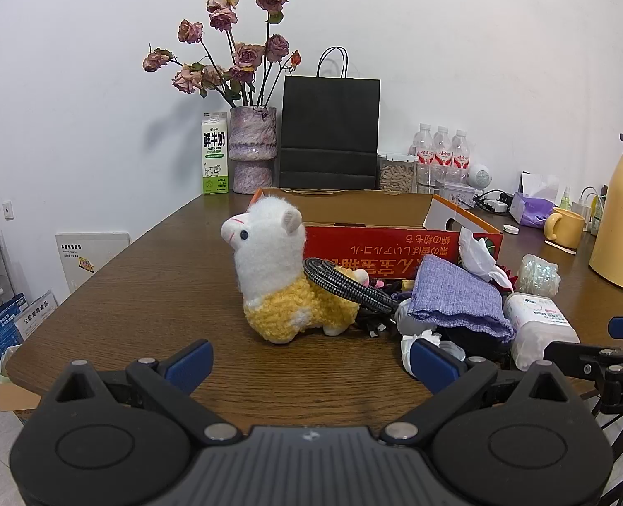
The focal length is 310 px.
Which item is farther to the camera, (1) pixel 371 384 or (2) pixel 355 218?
(2) pixel 355 218

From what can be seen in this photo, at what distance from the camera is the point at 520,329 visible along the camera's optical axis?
218 millimetres

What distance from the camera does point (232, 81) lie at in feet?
2.361

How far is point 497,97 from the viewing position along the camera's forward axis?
78.7 cm

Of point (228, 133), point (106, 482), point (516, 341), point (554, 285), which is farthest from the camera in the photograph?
point (228, 133)

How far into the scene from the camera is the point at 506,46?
0.709 metres

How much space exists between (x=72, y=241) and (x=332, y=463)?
53.99 inches

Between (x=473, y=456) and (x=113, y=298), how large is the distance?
1.231 feet

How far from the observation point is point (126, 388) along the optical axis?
0.080 meters

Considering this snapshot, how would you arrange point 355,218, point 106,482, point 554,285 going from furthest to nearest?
point 355,218
point 554,285
point 106,482

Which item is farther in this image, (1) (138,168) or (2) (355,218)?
(1) (138,168)

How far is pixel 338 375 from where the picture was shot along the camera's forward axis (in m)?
0.227

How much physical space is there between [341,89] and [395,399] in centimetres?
74.2

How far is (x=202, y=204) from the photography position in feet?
2.348

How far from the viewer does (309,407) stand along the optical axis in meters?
0.196

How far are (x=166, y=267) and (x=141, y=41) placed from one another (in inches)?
34.84

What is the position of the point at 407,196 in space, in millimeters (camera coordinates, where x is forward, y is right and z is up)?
(553, 178, 107)

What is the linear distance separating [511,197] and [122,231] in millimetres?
1377

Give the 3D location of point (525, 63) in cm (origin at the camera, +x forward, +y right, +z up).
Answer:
(72.4, 73.6, 66.4)

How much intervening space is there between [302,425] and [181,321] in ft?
0.543

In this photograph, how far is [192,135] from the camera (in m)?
0.868

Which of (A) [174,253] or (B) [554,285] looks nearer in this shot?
(B) [554,285]

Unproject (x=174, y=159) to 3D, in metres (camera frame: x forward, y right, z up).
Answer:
(0.896, -0.441, 0.305)
